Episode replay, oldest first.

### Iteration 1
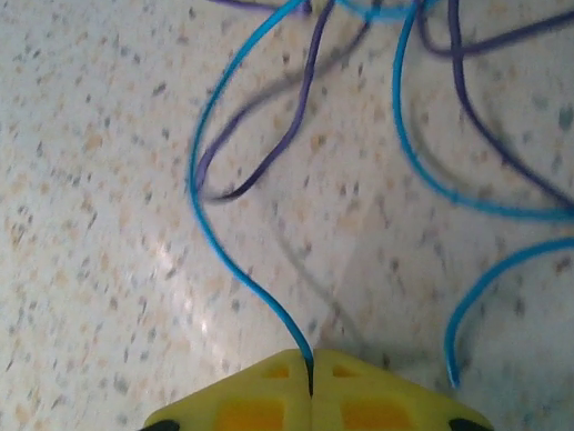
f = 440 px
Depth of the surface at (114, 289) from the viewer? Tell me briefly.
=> That's 11.5 centimeters.
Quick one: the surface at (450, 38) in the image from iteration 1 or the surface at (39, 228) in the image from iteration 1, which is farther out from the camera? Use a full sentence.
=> That would be the surface at (39, 228) in the image from iteration 1.

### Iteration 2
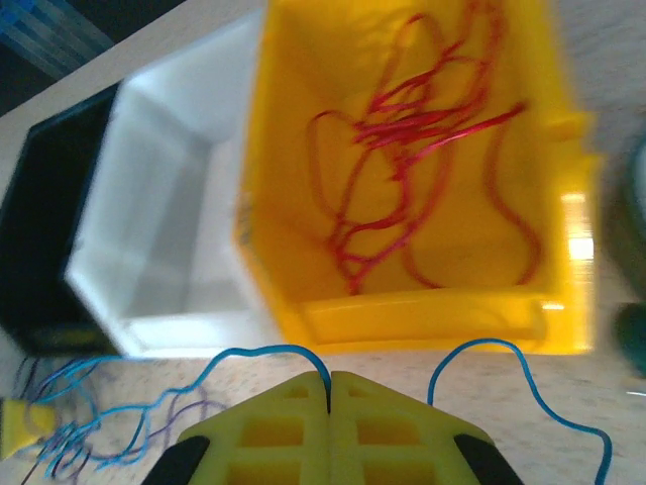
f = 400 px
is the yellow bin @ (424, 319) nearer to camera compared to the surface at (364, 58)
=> yes

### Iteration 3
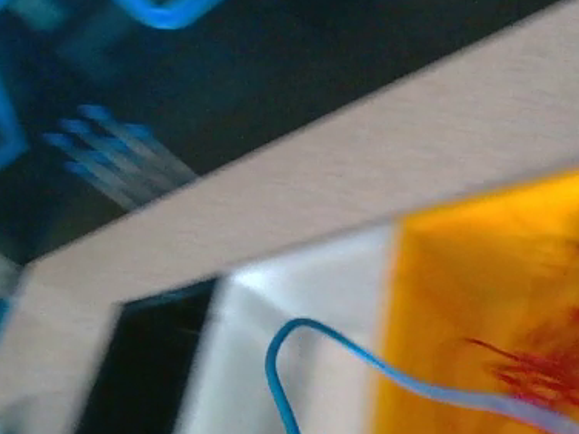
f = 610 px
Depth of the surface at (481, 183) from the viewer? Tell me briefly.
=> 38.1 centimeters.
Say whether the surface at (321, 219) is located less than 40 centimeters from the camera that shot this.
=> no

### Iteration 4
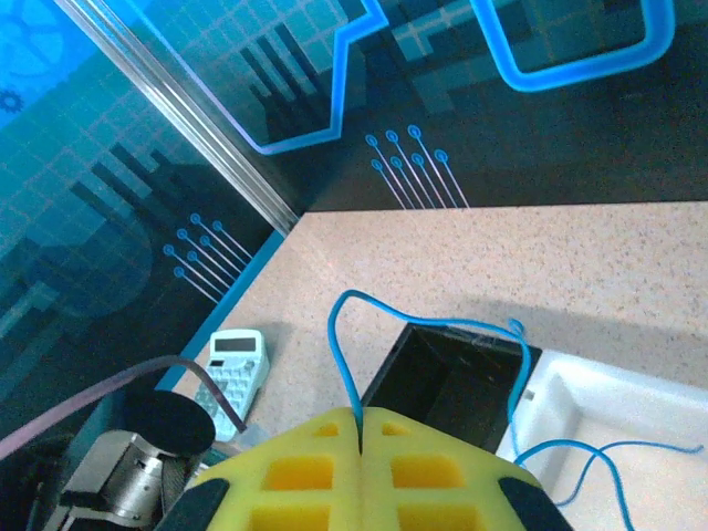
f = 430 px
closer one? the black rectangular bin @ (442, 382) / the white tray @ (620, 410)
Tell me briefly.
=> The white tray, by the look of it.

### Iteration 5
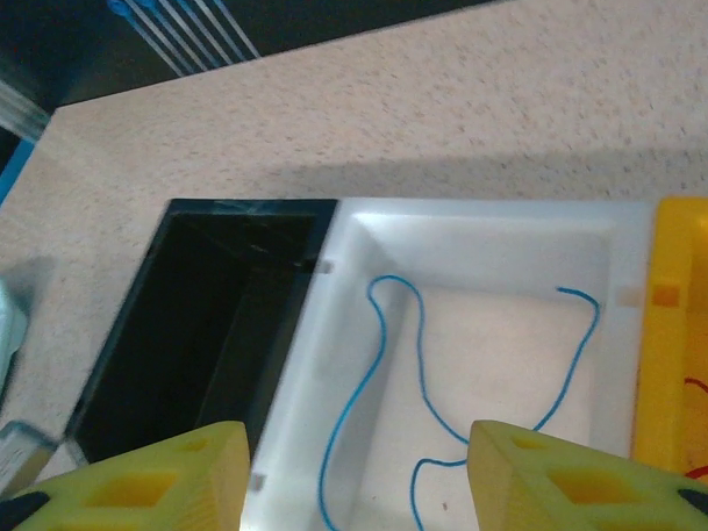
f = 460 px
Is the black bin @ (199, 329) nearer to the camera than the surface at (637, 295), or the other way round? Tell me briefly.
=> Should be the surface at (637, 295).

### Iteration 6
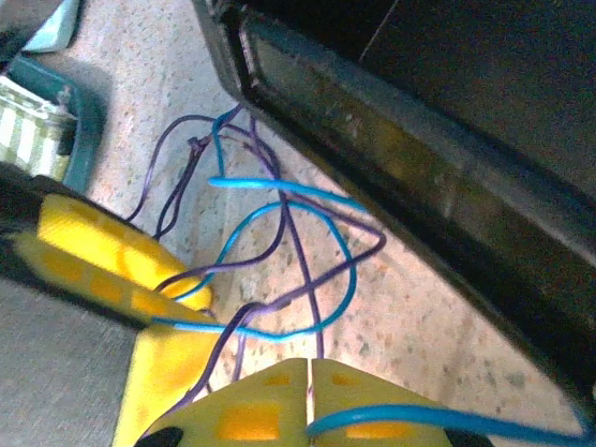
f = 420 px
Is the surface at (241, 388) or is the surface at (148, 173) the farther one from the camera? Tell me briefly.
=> the surface at (148, 173)
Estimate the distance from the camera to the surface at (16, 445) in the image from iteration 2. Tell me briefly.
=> Maybe 26.0 centimeters.
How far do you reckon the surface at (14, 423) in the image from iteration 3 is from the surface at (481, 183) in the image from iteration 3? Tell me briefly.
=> About 54.5 centimeters.
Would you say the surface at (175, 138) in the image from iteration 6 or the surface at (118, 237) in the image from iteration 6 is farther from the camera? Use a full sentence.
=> The surface at (175, 138) in the image from iteration 6 is the farther one.
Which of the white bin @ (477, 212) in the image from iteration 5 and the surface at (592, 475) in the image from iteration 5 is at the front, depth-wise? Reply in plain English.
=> The surface at (592, 475) in the image from iteration 5, by the look of it.
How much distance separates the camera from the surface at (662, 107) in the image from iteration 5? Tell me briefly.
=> I'd say 24.4 centimeters.
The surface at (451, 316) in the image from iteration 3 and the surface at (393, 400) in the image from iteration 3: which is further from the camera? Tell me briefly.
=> It's the surface at (451, 316) in the image from iteration 3.
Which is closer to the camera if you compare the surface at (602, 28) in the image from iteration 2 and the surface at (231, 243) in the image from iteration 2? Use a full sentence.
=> The closer one is the surface at (231, 243) in the image from iteration 2.
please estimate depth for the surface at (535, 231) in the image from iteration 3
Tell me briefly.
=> I'd estimate 25.9 centimeters.
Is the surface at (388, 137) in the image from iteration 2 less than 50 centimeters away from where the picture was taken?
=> yes
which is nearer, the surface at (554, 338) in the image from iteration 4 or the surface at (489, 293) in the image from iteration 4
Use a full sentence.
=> Pretty sure it's the surface at (554, 338) in the image from iteration 4.
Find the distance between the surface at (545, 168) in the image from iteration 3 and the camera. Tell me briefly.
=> Maybe 35.3 centimeters.
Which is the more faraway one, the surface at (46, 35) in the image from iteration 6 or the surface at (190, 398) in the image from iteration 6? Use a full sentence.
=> The surface at (46, 35) in the image from iteration 6, it's more distant.
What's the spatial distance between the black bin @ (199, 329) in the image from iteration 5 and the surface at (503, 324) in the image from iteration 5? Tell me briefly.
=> Roughly 17.9 centimeters.
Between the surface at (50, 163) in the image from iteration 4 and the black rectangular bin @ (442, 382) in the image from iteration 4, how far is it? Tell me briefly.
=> 63.3 centimeters
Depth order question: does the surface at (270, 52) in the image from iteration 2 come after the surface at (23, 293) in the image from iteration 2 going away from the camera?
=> no
